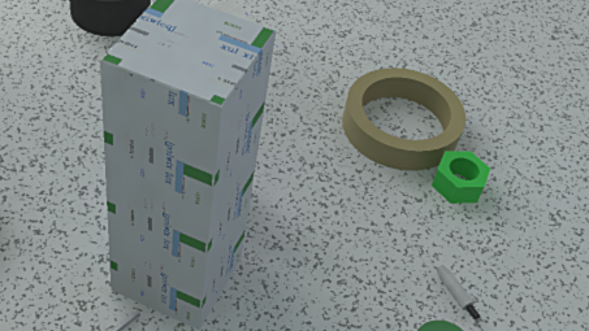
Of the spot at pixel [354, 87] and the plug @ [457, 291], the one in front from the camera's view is the plug @ [457, 291].
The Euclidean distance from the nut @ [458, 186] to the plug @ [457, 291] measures 3.7 inches.
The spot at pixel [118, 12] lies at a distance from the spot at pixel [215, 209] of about 13.1 inches.
